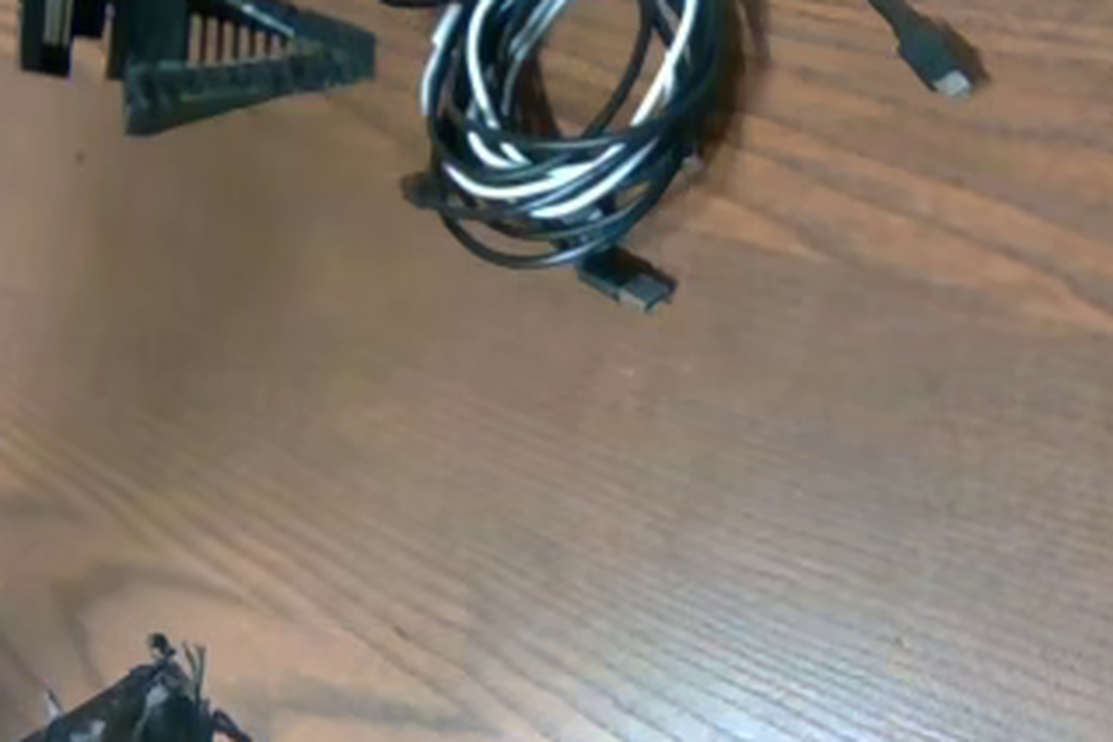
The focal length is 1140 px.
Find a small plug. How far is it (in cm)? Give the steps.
Location: (614, 271)
Edges: (585, 258), (667, 299)
Apparent size = sqrt((667 - 585)**2 + (299 - 258)**2) = 92 px
Physical size ~ 3.3 cm
Distance from the camera = focal length * physical size / apparent size = 1140 * 3.3 / 92 = 40.9 cm
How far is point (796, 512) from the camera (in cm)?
35.0
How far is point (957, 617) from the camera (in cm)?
32.4
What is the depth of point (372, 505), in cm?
41.7
